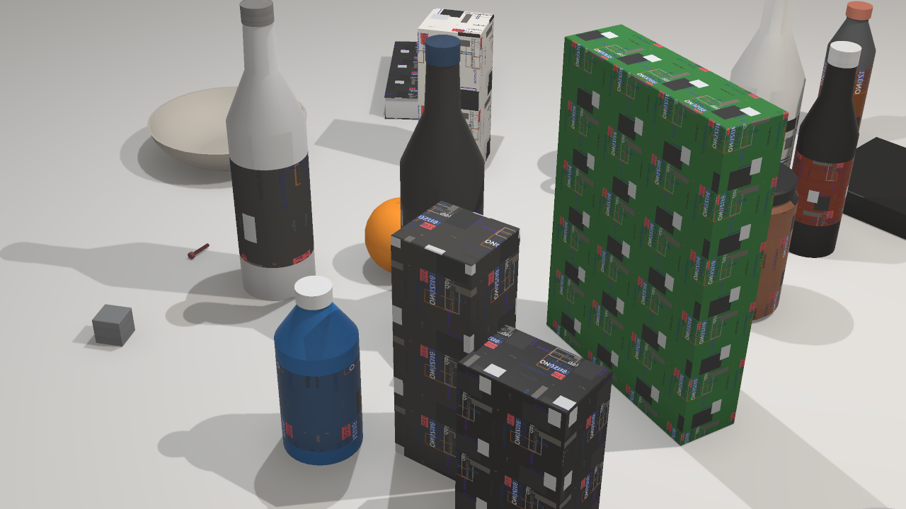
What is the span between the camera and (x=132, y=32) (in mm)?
1807

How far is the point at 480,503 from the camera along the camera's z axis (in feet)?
2.924

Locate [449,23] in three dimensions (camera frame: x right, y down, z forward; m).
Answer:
(-0.004, -0.265, 1.347)

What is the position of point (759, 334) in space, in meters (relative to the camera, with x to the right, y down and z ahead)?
(0.300, 0.079, 1.150)

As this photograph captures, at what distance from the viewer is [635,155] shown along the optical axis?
955mm

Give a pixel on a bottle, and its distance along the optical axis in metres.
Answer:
(269, 167), 1.110 metres

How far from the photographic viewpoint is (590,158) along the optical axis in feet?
3.325

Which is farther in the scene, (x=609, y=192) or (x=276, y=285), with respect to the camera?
(x=276, y=285)

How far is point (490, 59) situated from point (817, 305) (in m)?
0.476

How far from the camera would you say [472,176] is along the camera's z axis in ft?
3.374

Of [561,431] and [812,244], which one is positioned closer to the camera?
[561,431]

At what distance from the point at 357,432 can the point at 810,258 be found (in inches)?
22.19

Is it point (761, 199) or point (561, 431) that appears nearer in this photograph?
point (561, 431)

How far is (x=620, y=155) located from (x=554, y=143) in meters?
0.527

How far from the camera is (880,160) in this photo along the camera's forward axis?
1.402 meters

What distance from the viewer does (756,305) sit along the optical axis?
3.780ft

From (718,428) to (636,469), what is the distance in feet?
0.303

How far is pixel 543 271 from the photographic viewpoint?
1244 mm
